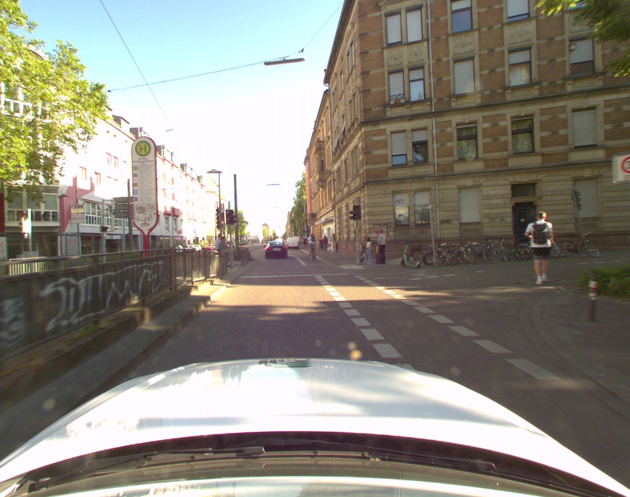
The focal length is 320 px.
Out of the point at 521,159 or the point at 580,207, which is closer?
the point at 580,207

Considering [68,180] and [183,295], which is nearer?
[183,295]

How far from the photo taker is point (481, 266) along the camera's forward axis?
13986mm

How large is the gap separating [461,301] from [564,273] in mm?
6142

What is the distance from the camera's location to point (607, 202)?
1830 cm

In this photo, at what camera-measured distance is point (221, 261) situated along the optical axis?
1253 cm

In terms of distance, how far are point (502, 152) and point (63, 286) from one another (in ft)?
69.6

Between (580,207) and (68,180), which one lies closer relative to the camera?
(580,207)

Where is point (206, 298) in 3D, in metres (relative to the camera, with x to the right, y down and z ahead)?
(-2.58, 1.18, 7.36)

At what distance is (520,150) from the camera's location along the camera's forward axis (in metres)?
19.3

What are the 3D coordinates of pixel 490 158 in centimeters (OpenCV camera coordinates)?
(975, -502, 1901)

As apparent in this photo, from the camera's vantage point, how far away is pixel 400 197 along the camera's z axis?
20221mm

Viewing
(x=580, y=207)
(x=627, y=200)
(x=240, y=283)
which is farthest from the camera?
(x=627, y=200)

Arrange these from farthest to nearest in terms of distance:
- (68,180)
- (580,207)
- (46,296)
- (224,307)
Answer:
1. (68,180)
2. (580,207)
3. (224,307)
4. (46,296)

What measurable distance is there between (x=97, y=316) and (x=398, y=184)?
18.4m

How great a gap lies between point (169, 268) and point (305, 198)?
60.3 metres

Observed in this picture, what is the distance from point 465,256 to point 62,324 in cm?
1487

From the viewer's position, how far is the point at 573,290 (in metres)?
8.24

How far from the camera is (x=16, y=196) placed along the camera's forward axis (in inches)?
854

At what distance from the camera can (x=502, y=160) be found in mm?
18965

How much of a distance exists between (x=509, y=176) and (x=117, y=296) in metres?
20.3

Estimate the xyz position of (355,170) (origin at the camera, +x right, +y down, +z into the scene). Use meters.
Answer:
(2.74, -5.45, 22.75)

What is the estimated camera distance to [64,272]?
334cm
